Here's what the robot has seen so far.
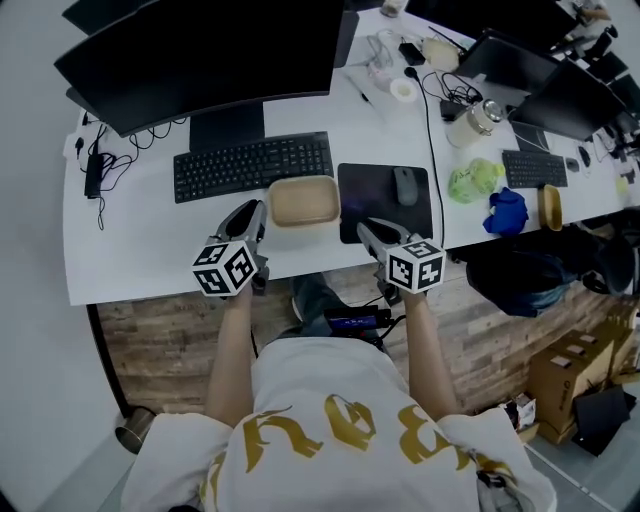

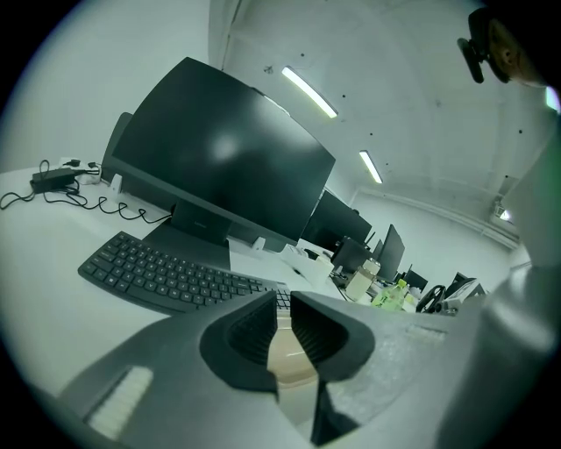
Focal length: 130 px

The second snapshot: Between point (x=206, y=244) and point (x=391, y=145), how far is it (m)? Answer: 3.578
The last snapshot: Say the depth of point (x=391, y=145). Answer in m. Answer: 2.103
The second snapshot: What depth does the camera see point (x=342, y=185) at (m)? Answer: 3.808
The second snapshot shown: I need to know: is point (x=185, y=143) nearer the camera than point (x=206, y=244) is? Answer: yes
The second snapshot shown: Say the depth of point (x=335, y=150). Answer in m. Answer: 3.237
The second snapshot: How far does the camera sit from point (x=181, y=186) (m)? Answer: 0.230
